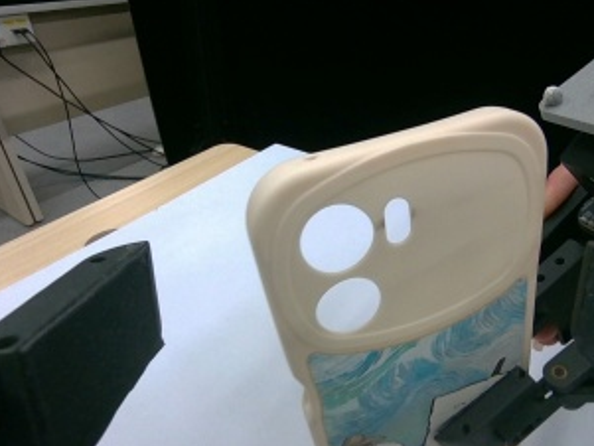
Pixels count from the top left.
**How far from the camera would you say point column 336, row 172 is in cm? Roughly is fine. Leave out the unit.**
9

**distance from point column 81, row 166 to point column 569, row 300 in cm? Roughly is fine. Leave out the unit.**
211

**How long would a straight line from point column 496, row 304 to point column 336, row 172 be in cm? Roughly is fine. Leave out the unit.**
7

